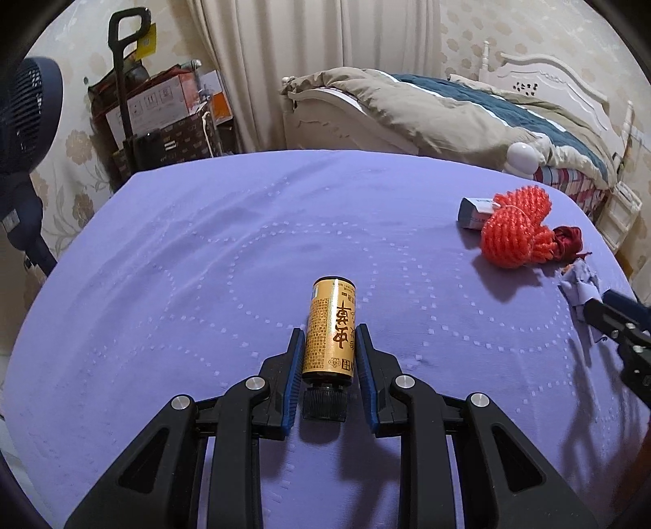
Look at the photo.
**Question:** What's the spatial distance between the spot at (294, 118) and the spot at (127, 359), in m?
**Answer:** 1.551 metres

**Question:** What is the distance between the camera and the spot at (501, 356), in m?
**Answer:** 0.118 metres

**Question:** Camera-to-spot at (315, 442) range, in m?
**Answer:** 0.098 metres

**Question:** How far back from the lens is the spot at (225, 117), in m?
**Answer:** 1.241 metres

